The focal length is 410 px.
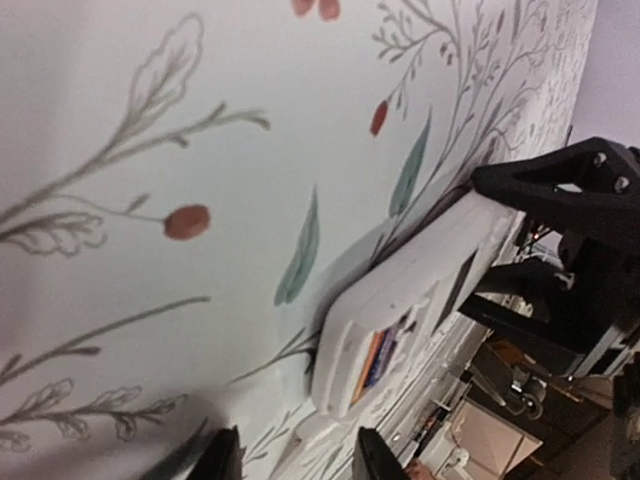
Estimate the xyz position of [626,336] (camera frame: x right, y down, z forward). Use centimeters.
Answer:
(14.2, 4.5, 15.2)

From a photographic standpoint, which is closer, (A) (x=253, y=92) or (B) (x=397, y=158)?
(A) (x=253, y=92)

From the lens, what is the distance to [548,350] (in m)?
0.168

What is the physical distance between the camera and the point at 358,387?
0.392 ft

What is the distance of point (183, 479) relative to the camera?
89 millimetres

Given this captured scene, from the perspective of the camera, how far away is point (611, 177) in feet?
0.467

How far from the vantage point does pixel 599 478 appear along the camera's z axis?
276.7 cm

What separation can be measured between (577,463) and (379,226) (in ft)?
15.378

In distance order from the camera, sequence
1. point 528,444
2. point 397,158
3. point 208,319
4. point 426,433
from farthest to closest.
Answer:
point 528,444 → point 426,433 → point 397,158 → point 208,319

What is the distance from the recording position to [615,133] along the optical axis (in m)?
0.591

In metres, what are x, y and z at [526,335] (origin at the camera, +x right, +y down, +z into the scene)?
(0.095, 0.044, 0.170)

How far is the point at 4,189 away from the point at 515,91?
20.5 centimetres

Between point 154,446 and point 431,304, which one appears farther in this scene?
point 431,304

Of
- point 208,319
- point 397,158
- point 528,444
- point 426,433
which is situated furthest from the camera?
point 528,444

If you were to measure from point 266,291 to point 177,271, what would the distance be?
0.082 feet

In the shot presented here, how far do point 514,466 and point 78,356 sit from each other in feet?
15.998

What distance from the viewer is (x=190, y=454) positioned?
0.282 ft

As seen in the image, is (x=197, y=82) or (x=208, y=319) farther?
(x=208, y=319)

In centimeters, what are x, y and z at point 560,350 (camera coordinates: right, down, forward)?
(11.2, 5.1, 16.5)

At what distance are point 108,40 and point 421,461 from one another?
117.1 centimetres

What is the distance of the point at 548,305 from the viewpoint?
7.20 inches

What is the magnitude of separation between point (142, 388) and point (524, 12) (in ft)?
0.622

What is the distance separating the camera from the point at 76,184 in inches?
1.59
